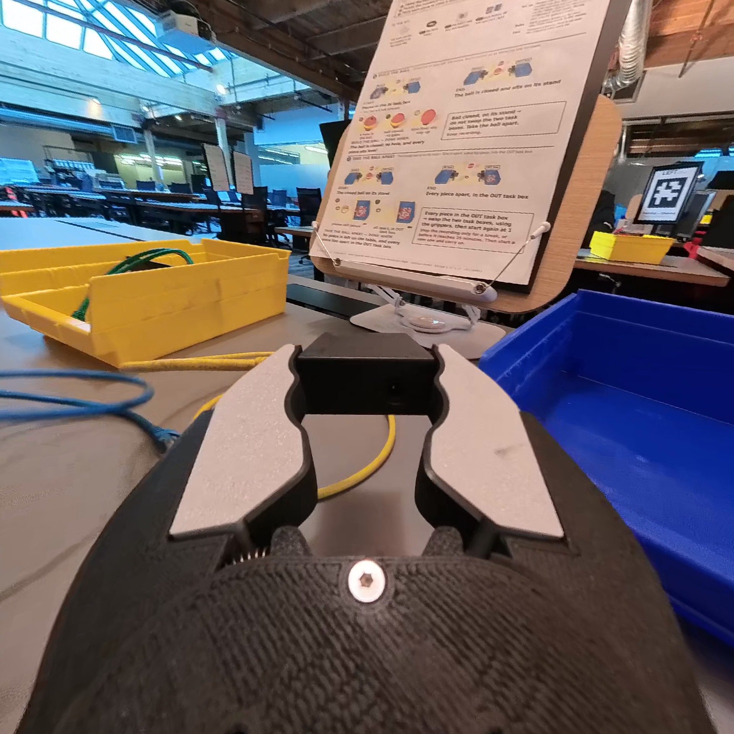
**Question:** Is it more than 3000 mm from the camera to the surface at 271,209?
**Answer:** Yes.

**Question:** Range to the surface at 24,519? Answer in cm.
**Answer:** 18.2 cm.

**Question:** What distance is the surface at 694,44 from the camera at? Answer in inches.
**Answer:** 161.2 in.

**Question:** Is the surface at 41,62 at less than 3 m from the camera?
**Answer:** No.

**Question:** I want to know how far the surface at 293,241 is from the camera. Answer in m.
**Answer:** 2.341 m.

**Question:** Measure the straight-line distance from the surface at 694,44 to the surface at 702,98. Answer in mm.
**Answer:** 837 mm.

